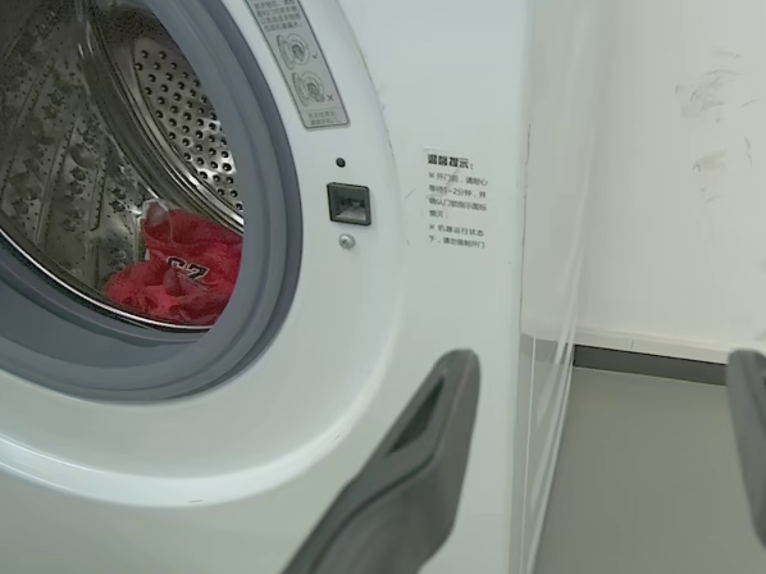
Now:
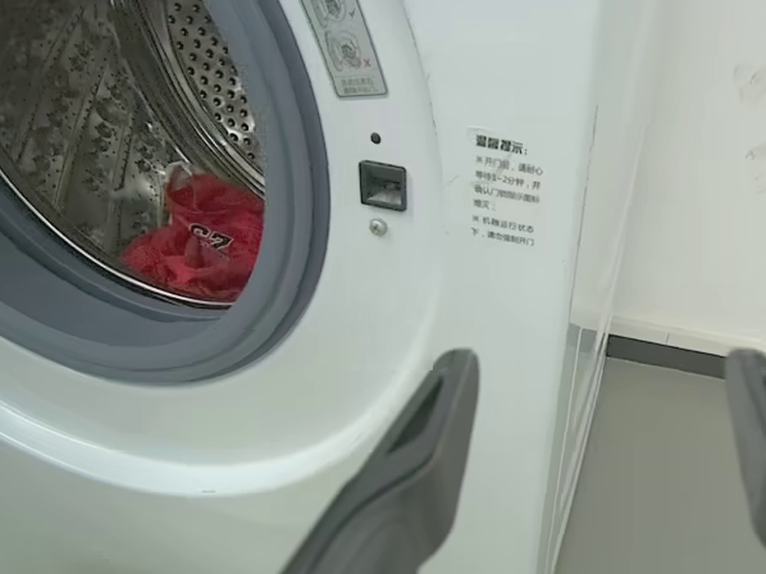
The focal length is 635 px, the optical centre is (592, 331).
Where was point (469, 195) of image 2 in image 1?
[425, 207]
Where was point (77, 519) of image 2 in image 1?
[70, 541]
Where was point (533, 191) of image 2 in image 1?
[480, 200]
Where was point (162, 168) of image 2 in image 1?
[135, 207]
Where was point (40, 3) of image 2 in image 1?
[13, 57]
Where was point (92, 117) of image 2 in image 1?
[67, 162]
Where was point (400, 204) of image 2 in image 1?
[365, 219]
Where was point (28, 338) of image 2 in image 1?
[21, 367]
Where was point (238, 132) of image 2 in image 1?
[208, 170]
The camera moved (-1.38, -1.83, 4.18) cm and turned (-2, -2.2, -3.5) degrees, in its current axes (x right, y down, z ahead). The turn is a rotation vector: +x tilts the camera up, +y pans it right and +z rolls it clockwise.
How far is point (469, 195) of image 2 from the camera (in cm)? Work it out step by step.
Match in image 1: (425, 207)
Lens distortion: small
With the camera's turn undone = (425, 207) rotated by (2, 2.2, 3.5) degrees = (458, 176)
Shift in y = 176 - 195 = -19 px
Pixels from centre = 176 - 331 = -155 px
Depth = (focal length × move down - pixels from centre × move ahead) / shift = (635 × (-1.83) - (-155) × 4.18) / (-19) = (-1162.05 - (-647.9)) / (-19) = -514.15 / (-19) = 27.1 cm
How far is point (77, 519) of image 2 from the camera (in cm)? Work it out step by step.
Match in image 1: (70, 541)
Lens distortion: too large to triangulate
Estimated depth ≈ 47.1 cm
